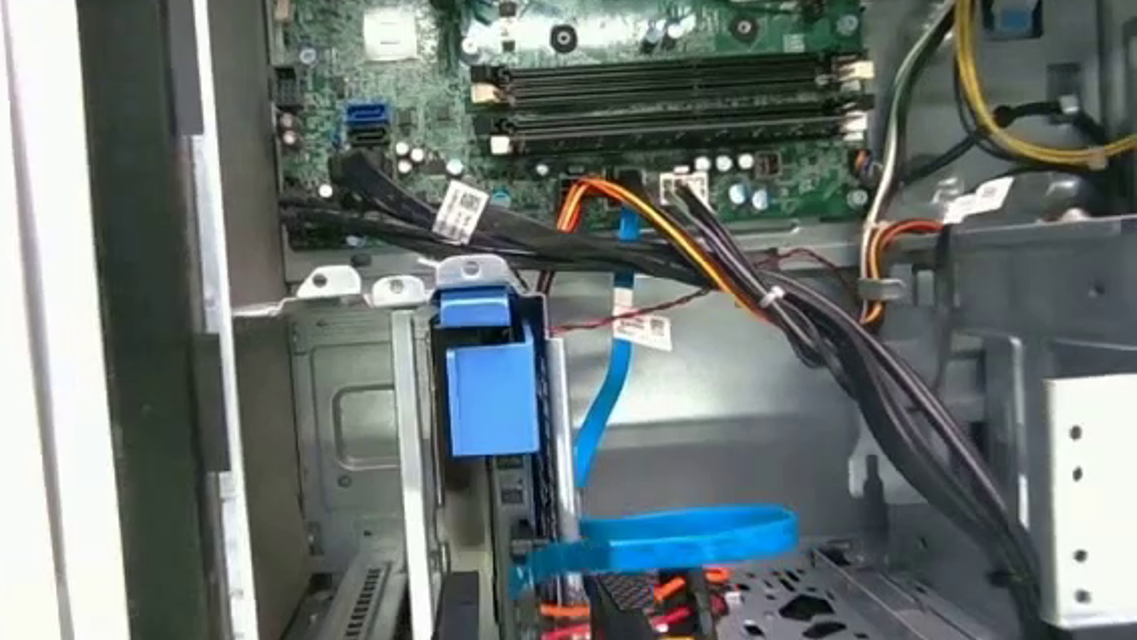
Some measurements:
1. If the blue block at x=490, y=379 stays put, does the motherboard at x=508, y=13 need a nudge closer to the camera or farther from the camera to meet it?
closer
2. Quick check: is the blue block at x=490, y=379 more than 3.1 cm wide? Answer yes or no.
no
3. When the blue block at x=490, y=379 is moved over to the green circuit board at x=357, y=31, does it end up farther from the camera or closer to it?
farther
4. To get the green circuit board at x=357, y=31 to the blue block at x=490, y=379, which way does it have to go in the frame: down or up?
down
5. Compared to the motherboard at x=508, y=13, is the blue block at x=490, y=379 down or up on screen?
down
